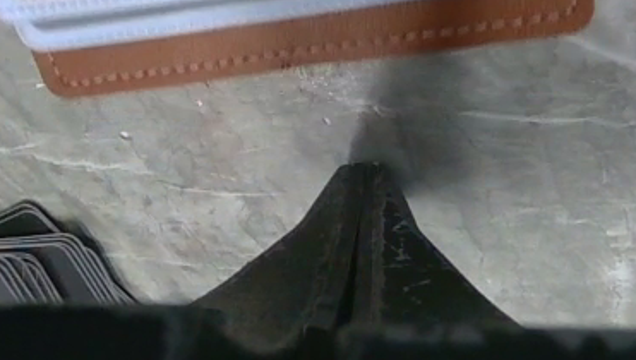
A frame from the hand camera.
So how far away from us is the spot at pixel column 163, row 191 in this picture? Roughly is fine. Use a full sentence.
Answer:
The depth at the spot at pixel column 163, row 191 is 17 centimetres.
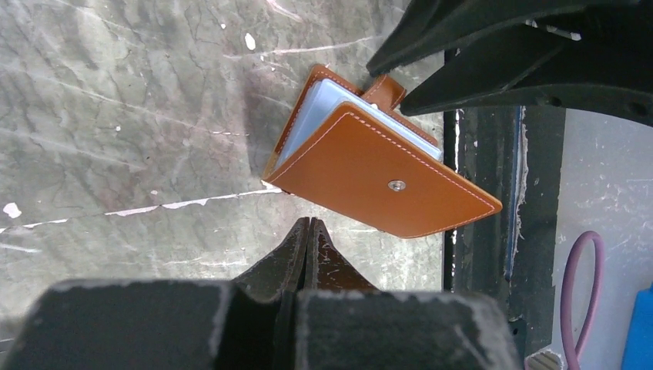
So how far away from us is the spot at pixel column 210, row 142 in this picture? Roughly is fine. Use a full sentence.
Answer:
The depth at the spot at pixel column 210, row 142 is 18 centimetres.
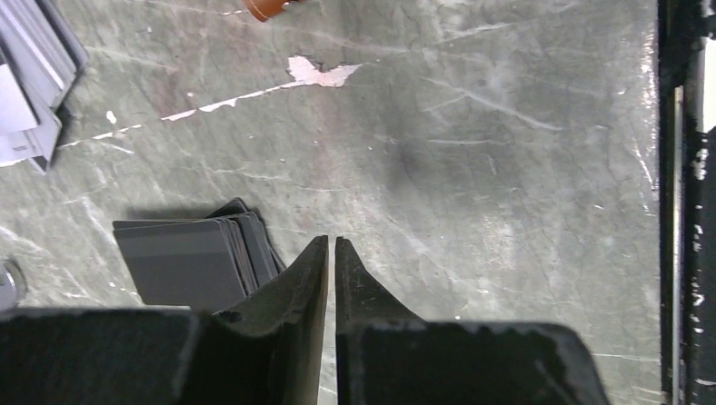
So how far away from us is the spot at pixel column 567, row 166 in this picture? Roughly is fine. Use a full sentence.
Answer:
The depth at the spot at pixel column 567, row 166 is 15 centimetres.
